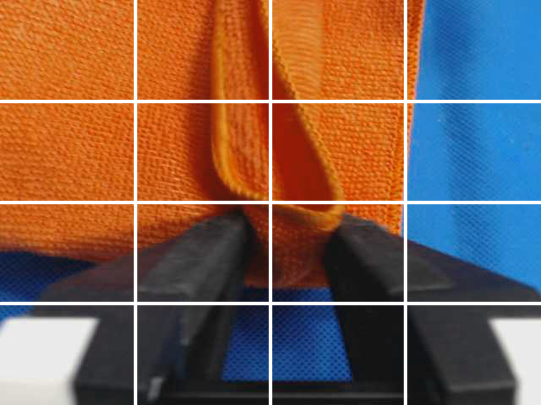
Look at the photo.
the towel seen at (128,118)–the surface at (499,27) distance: 12.3 cm
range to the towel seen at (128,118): 16.2 cm
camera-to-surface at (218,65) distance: 16.3 cm
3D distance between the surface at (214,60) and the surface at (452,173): 8.0 cm
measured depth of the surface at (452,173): 16.3 cm
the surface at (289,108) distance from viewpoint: 15.8 cm
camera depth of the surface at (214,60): 16.4 cm
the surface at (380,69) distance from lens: 17.3 cm
